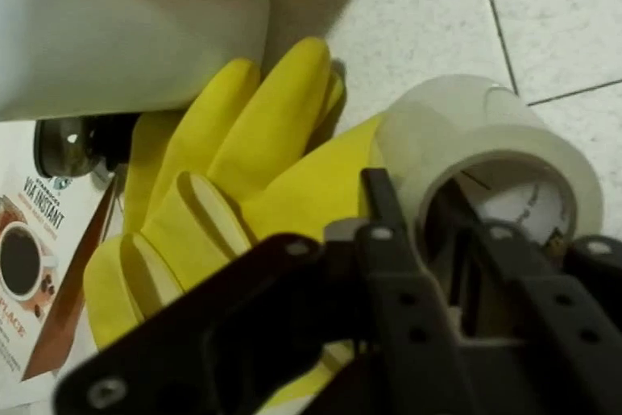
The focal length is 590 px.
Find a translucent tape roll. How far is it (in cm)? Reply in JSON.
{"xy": [462, 134], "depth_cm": 14.8}
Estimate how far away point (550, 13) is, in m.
0.196
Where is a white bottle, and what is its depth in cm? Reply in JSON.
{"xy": [32, 26], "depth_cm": 17.2}
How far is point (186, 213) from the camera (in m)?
0.240
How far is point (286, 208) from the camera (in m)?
0.225
